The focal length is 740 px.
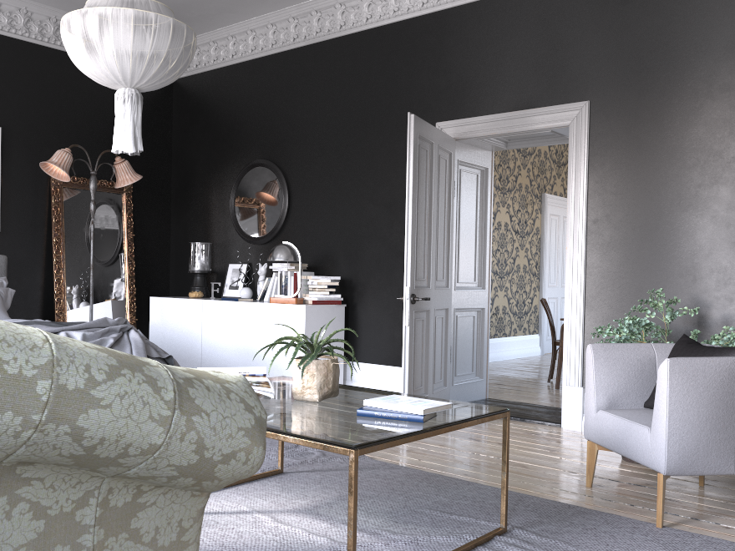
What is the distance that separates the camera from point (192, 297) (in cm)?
808

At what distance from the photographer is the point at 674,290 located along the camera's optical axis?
5.34 m

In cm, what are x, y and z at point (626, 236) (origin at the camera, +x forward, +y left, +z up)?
(556, -191, 29)

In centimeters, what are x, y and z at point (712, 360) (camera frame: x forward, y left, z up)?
(348, -160, -39)

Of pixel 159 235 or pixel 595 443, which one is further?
pixel 159 235

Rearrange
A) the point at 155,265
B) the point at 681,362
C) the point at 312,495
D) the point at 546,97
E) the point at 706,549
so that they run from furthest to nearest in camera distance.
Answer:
the point at 155,265 → the point at 546,97 → the point at 312,495 → the point at 681,362 → the point at 706,549

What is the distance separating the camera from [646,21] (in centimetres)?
550

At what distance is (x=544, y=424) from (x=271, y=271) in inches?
132

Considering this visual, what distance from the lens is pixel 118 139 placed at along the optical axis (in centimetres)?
438

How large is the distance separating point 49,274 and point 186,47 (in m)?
4.39

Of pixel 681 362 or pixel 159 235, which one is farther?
pixel 159 235

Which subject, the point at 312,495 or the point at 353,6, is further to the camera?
the point at 353,6

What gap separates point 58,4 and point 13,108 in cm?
118

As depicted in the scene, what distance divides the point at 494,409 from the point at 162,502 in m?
2.10

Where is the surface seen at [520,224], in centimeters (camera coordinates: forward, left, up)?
(1117, -229, 75)

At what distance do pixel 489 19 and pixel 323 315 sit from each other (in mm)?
2966

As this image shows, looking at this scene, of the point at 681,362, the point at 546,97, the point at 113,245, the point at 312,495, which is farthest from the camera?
the point at 113,245

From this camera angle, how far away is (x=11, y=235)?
24.6 feet

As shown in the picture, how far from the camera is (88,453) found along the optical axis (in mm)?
1145

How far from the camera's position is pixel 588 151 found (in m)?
5.74

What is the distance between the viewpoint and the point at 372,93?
23.2 feet

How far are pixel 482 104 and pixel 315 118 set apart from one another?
194cm

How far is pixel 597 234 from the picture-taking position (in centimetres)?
569
